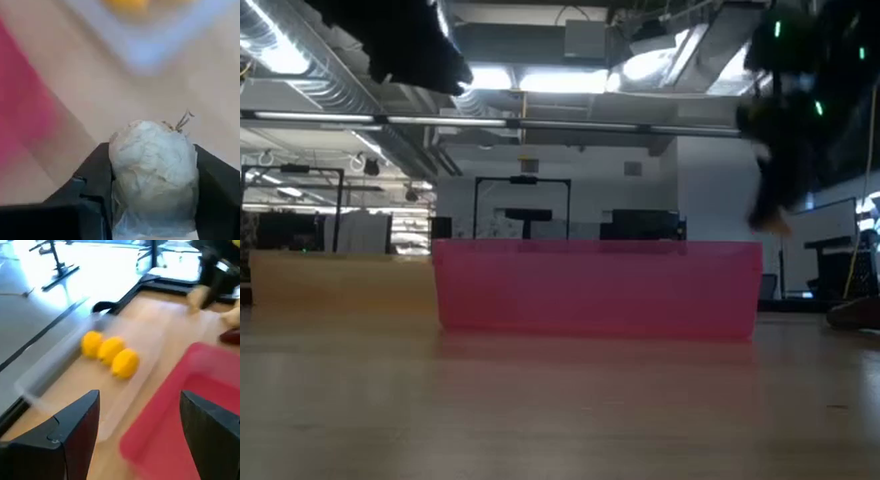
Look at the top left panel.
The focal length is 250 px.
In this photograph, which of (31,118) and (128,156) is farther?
(31,118)

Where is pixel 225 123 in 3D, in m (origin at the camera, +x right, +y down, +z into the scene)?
(0.093, 0.003, 0.219)

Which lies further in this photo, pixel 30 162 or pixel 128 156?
pixel 30 162

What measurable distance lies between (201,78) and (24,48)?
0.166 metres

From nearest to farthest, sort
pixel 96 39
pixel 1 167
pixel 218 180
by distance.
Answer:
pixel 218 180 < pixel 1 167 < pixel 96 39

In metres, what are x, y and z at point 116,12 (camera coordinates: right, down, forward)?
(-0.003, -0.104, 0.241)

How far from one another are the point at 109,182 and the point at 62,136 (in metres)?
0.149

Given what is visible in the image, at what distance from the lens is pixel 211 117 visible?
0.220 m

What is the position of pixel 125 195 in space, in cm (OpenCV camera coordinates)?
(0.2, 2.5, 8.3)

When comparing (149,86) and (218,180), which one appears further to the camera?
(149,86)

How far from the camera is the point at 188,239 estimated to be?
201 millimetres

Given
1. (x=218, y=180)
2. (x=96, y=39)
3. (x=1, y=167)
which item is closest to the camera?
(x=218, y=180)

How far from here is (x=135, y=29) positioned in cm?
23.7

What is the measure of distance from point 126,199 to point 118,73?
0.532 feet

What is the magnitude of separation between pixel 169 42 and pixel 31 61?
0.129 m

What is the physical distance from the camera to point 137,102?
0.735 feet

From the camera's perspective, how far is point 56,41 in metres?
0.237

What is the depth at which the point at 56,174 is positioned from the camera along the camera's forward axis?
0.211 m

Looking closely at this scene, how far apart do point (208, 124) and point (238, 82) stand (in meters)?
0.049

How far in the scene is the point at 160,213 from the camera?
0.081m

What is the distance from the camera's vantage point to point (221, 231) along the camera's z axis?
2.84 inches

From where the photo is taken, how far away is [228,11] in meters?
0.239

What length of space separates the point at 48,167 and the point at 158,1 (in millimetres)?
186
